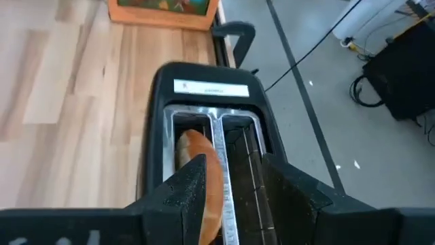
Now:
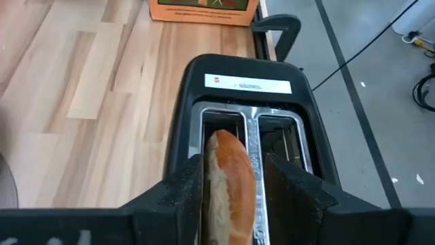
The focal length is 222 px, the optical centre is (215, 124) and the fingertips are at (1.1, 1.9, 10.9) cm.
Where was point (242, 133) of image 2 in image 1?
[209, 132]
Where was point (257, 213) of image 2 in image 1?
[225, 198]
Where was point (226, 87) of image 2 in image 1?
[193, 92]
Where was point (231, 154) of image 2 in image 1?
[201, 150]
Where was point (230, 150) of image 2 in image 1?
[200, 147]
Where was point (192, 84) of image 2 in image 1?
[162, 90]
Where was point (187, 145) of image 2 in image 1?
[161, 145]
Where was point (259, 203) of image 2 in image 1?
[226, 190]
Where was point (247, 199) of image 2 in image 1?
[217, 187]
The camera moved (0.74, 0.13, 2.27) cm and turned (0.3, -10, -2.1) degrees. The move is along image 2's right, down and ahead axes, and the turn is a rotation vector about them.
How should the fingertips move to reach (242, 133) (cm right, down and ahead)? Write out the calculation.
Same point in image 1: (209, 132)
Lens distortion: small
Without the rotation = (209, 132) rotated by (-0.3, 10, 2.1) degrees = (248, 134)
Disparity in x = 248 - 242 = 6 px, too small to triangulate
Depth by eye ~ 16.8 cm
Right of the camera = (x - centre x) * depth / focal length = (242 - 215) * 16.8 / 222 = 2.0 cm
Down from the camera = (y - centre y) * depth / focal length = (133 - 124) * 16.8 / 222 = 0.7 cm
Offset = (right, down, depth) - fingertips = (2.0, 0.7, 16.8) - (1.1, 1.9, 10.9) = (0.9, -1.2, 5.9) cm
Would closing now pinch that exact spot? no
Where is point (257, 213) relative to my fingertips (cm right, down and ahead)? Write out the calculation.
Same point in image 1: (225, 198)
Lens distortion: small
Without the rotation = (225, 198) rotated by (-0.3, 10, 2.1) degrees = (262, 202)
Disparity in y = 202 - 213 = -11 px
Pixels from centre = 202 - 124 = 78 px
Depth = (focal length * move down - pixels from centre * move ahead) / disparity = (222 * 0.13 - 78 * 2.27) / (-11) = (28.86 - 177.06) / (-11) = -148.2 / (-11) = 13.5 cm
Right of the camera = (x - centre x) * depth / focal length = (257 - 215) * 13.5 / 222 = 2.6 cm
Down from the camera = (y - centre y) * depth / focal length = (213 - 124) * 13.5 / 222 = 5.4 cm
Offset = (right, down, depth) - fingertips = (2.6, 5.4, 13.5) - (1.1, 1.9, 10.9) = (1.5, 3.5, 2.6) cm
Would closing now pinch that exact spot? no
